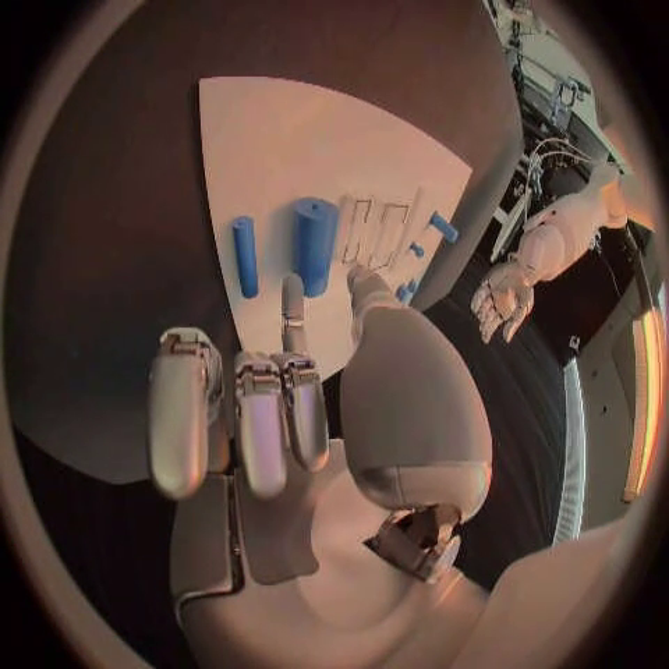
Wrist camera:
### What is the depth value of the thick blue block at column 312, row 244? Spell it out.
one hundred twenty-nine millimetres

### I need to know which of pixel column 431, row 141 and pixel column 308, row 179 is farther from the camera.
pixel column 431, row 141

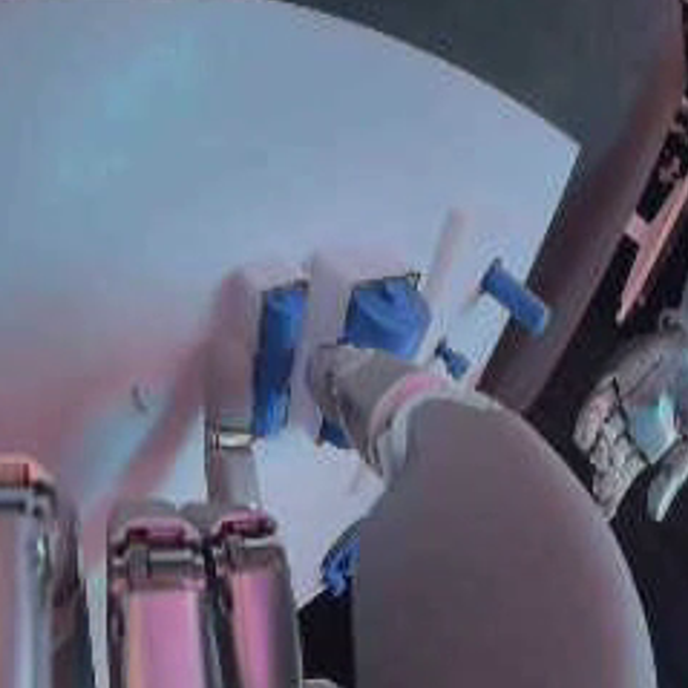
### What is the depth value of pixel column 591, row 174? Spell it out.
three hundred thirty-three millimetres

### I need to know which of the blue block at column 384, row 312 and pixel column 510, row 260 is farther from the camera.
pixel column 510, row 260

